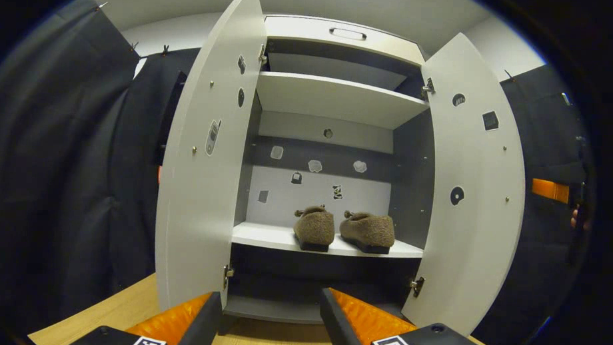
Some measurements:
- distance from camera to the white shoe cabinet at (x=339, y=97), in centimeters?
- 59.0 cm
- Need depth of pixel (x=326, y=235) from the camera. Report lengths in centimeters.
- 40.6 cm
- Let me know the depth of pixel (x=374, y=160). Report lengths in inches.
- 29.4 in
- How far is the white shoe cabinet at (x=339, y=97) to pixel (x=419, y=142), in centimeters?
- 29.5 cm
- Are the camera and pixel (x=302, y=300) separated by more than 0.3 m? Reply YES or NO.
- YES
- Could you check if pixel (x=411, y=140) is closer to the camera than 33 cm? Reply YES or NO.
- NO
